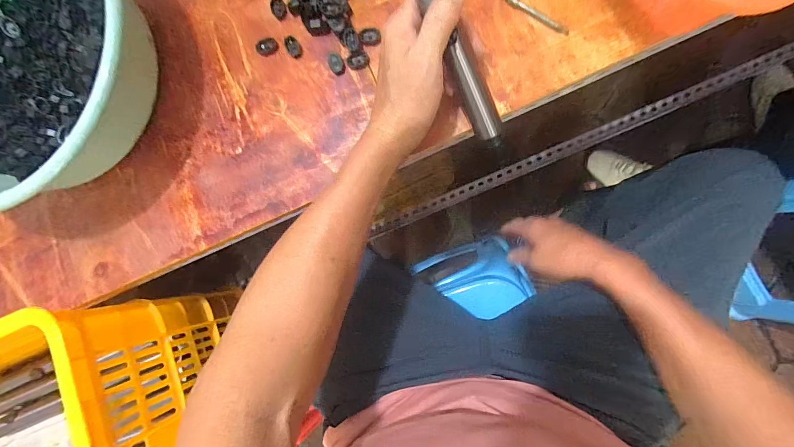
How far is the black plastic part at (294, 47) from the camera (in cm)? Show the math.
Edge pixels: (286, 36), (300, 57)
Actual size ≈ 2.6 cm
Apparent size = sqrt((300 - 286)^2 + (57 - 36)^2) = 25 px
Focal length ≈ 350 px
Distance from the camera = focal length * actual size / apparent size = 350 * 2.6 / 25 = 36.4 cm
